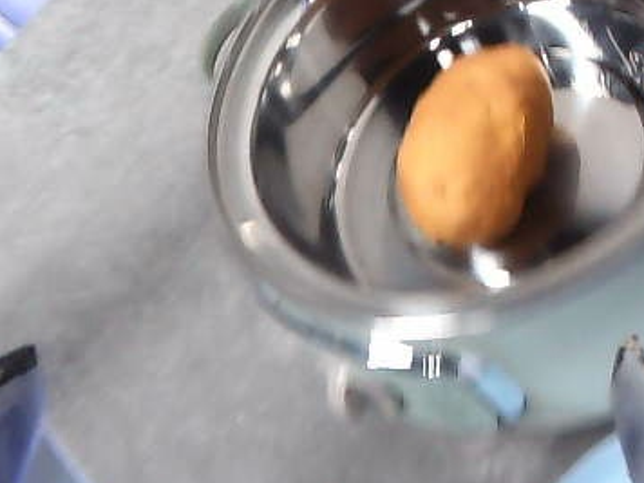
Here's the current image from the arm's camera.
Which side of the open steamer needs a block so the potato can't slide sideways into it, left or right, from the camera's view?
left
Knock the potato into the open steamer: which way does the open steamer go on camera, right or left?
right
